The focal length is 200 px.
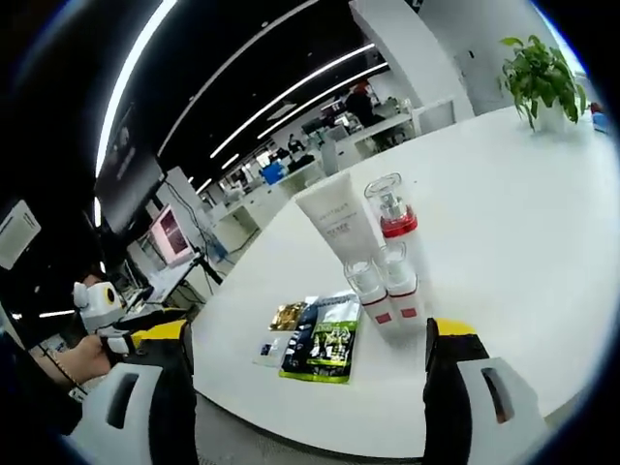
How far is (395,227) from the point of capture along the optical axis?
181mm

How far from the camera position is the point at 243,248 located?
12.498ft

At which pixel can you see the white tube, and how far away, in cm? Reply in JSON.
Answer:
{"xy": [334, 218], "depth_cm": 20.7}

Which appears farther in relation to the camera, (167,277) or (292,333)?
(167,277)

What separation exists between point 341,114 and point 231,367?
5.42m

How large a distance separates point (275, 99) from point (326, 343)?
5.19 m

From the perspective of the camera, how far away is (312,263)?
0.48 meters

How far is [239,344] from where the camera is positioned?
1.184 ft

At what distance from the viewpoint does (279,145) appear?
5371mm

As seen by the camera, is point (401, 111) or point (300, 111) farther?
point (300, 111)

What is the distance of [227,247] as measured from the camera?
3.82 m

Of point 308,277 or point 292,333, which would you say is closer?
point 292,333

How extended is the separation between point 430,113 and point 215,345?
1.42 metres

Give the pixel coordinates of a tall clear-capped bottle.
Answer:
[392,215]

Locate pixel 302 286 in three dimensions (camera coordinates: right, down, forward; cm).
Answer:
(-1.0, 11.3, 42.5)

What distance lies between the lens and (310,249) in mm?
551

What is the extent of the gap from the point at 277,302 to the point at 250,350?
0.12 metres

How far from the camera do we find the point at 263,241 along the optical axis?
85.4 cm

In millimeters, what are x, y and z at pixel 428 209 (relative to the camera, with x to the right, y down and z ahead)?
(259, -50, 383)
